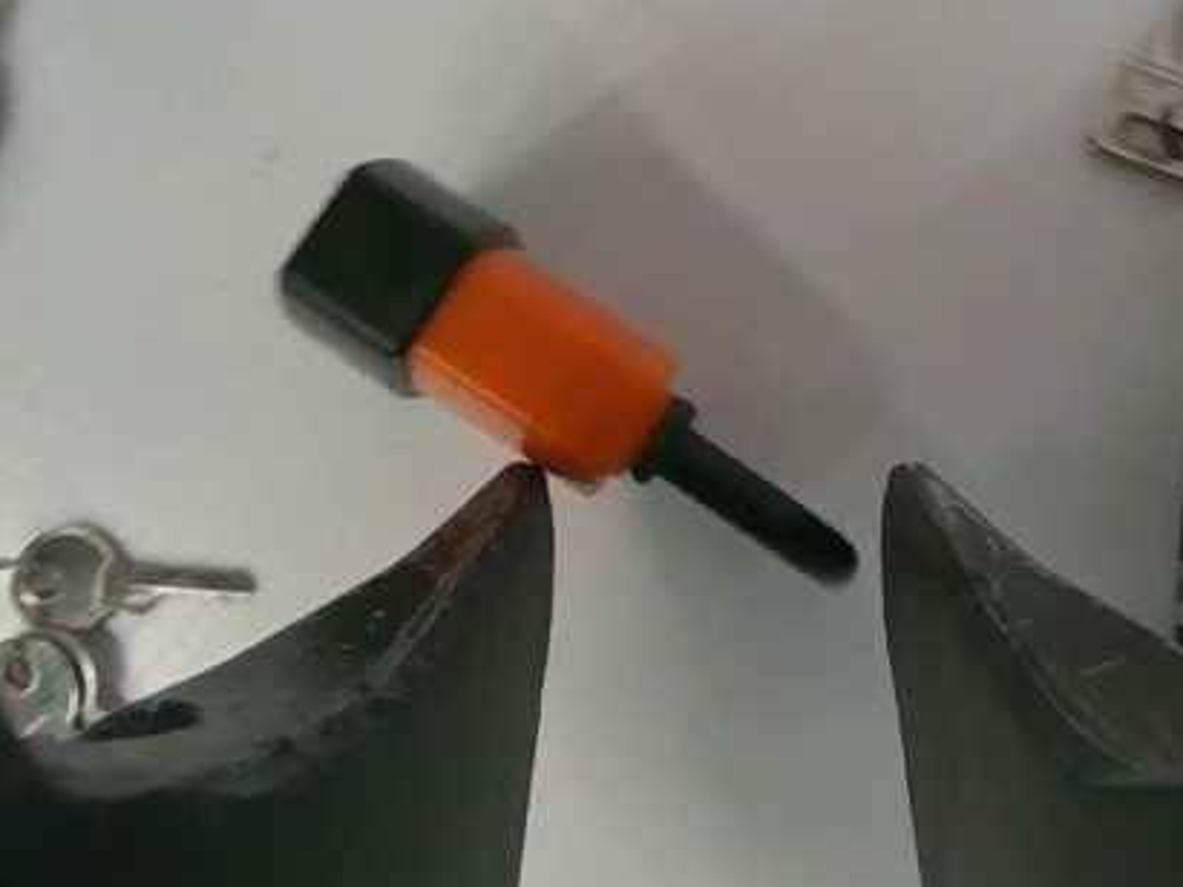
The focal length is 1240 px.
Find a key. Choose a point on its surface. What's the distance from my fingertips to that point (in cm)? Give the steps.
Where the fingertips would meet: at (715, 493), depth ≈ 14.9 cm
Key: at (79, 580), depth ≈ 17.0 cm
Forward = object depth - fingertip depth = 17.0 - 14.9 = 2.1 cm
Right of the fingertips ≈ -8.8 cm
Down from the fingertips ≈ 1.5 cm
Total distance = sqrt(forward^2 + right^2 + down^2) = sqrt(2.1^2 + (-8.8)^2 + 1.5^2) = 9.2 cm
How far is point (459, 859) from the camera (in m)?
0.10
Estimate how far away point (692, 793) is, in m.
0.17
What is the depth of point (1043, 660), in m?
0.09
